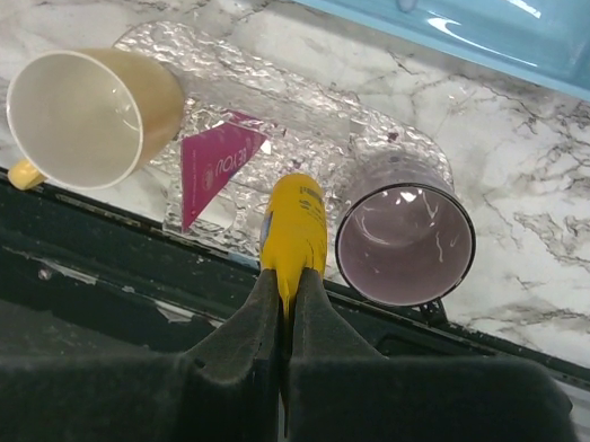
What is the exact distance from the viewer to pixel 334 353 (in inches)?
3.13

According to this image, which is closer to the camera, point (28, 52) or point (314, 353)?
point (314, 353)

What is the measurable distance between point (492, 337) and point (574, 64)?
0.243m

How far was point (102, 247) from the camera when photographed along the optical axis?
0.414 m

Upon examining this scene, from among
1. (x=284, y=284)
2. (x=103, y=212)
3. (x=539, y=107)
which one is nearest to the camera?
(x=284, y=284)

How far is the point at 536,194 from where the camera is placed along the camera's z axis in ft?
1.137

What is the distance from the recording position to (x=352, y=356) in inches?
3.00

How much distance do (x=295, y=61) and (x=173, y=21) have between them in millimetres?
94

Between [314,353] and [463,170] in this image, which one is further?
[463,170]

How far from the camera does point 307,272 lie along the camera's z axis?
0.133 meters

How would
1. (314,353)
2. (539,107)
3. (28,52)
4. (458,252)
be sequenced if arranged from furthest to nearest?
(28,52)
(539,107)
(458,252)
(314,353)

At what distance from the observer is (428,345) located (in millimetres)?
414

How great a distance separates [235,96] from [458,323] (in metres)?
0.281

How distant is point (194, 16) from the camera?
0.325 metres

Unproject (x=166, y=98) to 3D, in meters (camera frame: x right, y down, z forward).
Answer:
(-0.084, -0.081, 0.294)

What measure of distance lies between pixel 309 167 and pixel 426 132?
96 millimetres

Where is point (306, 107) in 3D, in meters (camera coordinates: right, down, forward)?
(0.009, -0.087, 0.341)

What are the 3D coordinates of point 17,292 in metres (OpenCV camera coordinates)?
(-0.273, 0.071, 0.442)

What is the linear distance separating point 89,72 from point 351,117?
188 mm

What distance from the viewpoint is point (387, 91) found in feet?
1.083

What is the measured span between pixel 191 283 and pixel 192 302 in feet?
0.069

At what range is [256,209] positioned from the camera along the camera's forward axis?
0.380 m

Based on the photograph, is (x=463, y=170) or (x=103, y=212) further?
(x=103, y=212)
